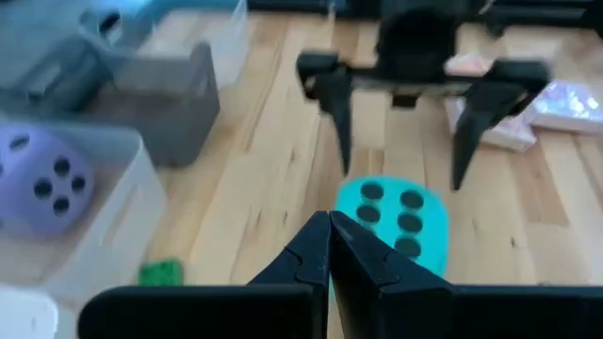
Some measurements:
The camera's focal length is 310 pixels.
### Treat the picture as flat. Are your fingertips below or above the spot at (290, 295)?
Above.

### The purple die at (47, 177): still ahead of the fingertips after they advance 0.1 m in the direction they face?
Yes.

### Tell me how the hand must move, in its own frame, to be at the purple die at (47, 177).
0.237 m left, then 0.040 m down, then 0.152 m forward.

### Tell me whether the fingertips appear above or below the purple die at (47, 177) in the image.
Below.

